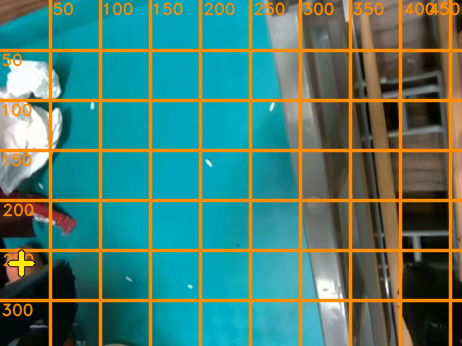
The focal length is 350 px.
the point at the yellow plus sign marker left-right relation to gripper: left
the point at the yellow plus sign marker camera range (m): 0.299
